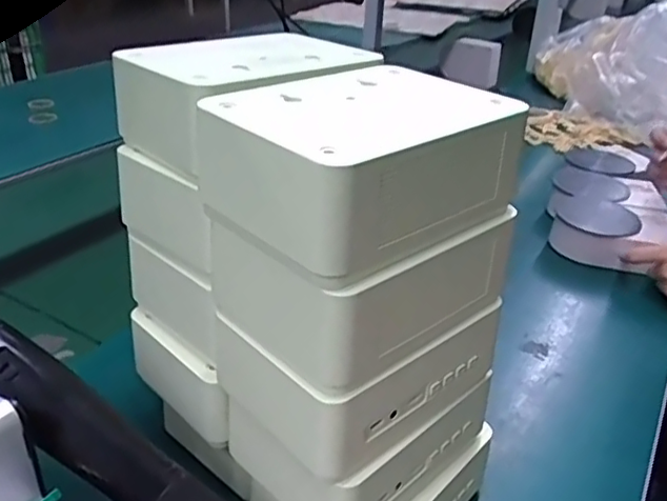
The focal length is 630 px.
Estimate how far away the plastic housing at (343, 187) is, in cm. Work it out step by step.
Edges: (202, 197), (523, 138)
Actual size ≈ 16.1 cm
Size in pixels = √((523 − 202)² + (197 − 138)²) = 326 px
Distance from the camera = focal length × actual size ÷ size in pixels = 630 × 16.1 ÷ 326 = 31.1 cm
